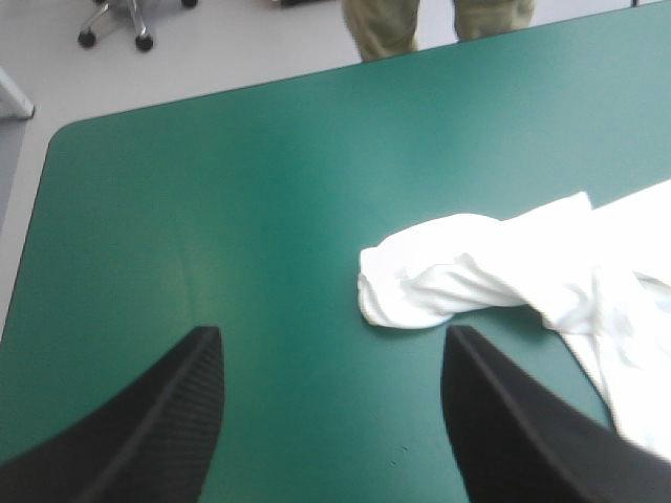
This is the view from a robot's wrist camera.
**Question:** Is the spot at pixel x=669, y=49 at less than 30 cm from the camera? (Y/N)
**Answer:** N

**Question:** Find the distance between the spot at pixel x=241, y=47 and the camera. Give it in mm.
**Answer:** Approximately 1917 mm

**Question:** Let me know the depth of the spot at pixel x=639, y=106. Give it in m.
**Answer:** Approximately 0.509 m

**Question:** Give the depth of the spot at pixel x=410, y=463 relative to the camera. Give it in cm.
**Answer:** Approximately 38.3 cm

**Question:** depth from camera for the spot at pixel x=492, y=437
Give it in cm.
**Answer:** Approximately 8.9 cm

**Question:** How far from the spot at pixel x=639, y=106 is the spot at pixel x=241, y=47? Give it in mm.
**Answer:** Approximately 1634 mm

